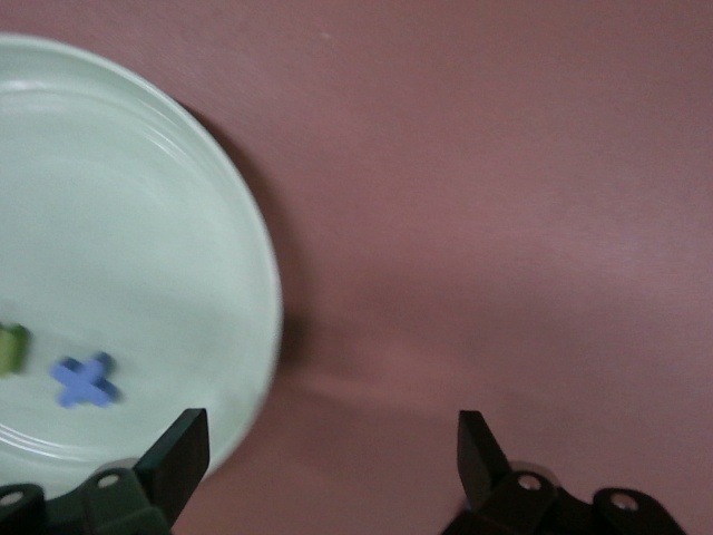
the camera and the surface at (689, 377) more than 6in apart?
Yes
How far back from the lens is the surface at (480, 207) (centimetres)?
The camera sees the surface at (480, 207) at a depth of 19.5cm.
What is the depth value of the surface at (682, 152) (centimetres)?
In this image, the depth of the surface at (682, 152) is roughly 19.1cm.
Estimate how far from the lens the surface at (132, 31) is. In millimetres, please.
From the lens, the surface at (132, 31) is about 180mm away.
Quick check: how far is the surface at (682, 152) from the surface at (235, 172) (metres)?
From the surface at (682, 152) to the surface at (235, 172) it is 0.194m.
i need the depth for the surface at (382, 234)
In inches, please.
In camera coordinates, the surface at (382, 234) has a depth of 7.7in.
